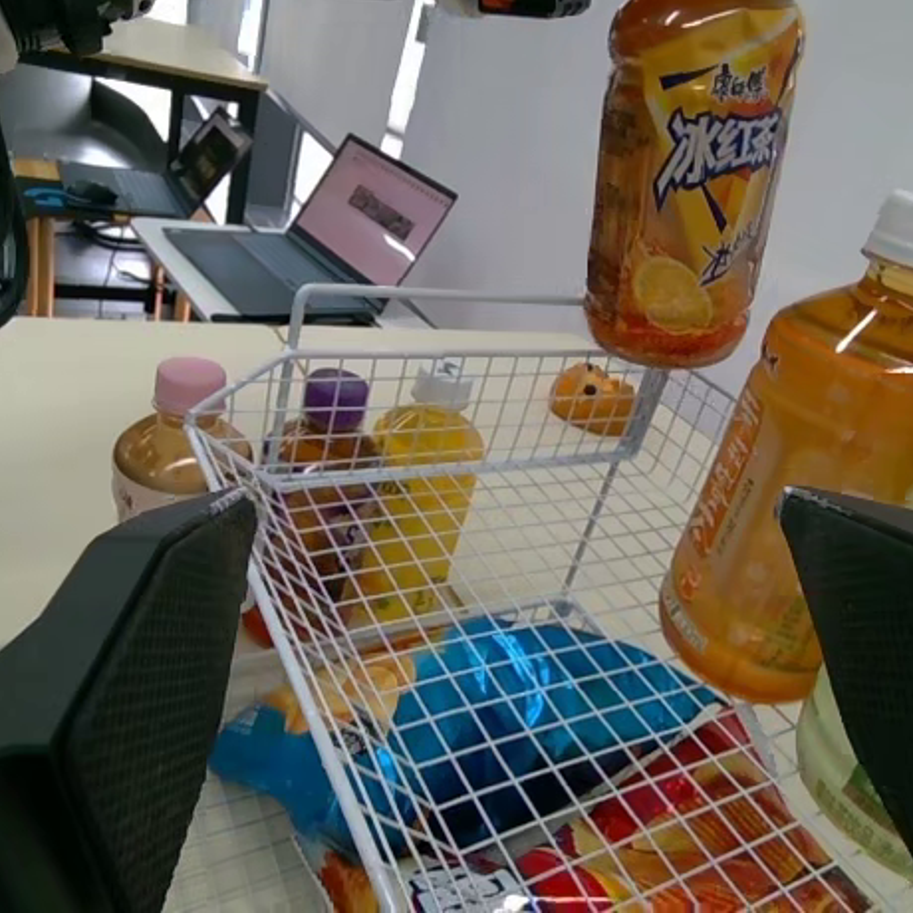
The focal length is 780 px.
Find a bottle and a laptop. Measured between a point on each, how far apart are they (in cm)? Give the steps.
Bottle: at (709, 38), depth ≈ 20.9 cm
Laptop: at (374, 213), depth ≈ 120.2 cm
Difference in the image plane ≈ 32.0 cm
Depth difference = 120.2 - 20.9 = 99.3 cm
Total distance = √(difference in the image plane² + depth difference²) = √(32.0² + 99.3²) = 104.3 cm
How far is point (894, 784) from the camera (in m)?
0.079
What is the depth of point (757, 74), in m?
0.214
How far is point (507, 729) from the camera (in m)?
0.292
